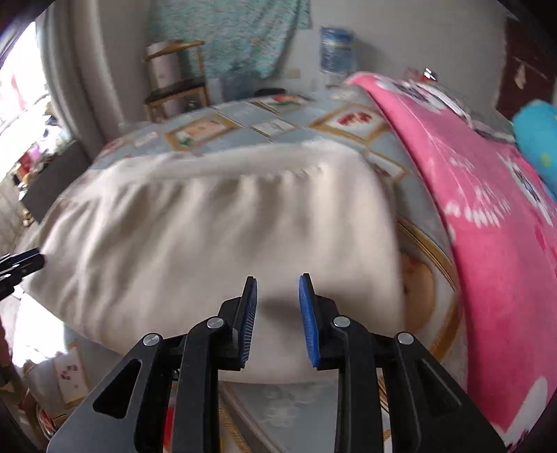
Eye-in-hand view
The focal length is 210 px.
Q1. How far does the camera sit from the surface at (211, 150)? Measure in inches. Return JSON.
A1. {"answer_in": 12.4}

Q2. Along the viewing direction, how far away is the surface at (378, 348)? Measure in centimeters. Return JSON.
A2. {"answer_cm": 6.3}

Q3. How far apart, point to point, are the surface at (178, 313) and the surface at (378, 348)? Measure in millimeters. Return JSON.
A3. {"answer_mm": 119}

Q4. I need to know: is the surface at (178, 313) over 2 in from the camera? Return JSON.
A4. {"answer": true}

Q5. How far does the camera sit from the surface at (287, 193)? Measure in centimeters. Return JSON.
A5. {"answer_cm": 19.6}

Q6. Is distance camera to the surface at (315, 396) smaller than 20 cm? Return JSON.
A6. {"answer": true}

